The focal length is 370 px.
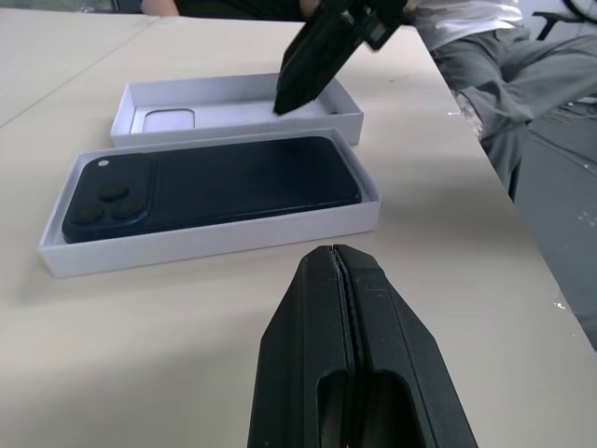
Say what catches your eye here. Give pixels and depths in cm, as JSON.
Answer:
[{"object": "white box", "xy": [204, 245], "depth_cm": 18.9}]

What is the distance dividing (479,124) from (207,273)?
78.1 cm

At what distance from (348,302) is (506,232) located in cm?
18.5

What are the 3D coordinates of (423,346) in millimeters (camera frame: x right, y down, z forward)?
(22, 21, 64)

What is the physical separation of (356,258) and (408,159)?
0.207 m

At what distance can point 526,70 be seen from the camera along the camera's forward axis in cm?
89.8

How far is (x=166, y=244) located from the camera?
0.602 ft

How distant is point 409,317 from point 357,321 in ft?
0.033

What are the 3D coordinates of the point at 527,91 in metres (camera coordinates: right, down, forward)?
(0.548, -0.320, 0.872)

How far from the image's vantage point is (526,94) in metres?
0.870

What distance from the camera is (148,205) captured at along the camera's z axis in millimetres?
193

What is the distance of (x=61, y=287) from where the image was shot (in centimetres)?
17.7

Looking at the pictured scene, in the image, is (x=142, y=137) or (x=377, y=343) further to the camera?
(x=142, y=137)

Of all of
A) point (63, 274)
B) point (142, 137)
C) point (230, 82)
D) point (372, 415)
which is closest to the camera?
point (372, 415)

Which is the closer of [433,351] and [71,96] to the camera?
[433,351]

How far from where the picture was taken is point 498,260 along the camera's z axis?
0.200m

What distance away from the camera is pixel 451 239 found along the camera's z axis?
0.211m

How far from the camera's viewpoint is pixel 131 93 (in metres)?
0.310
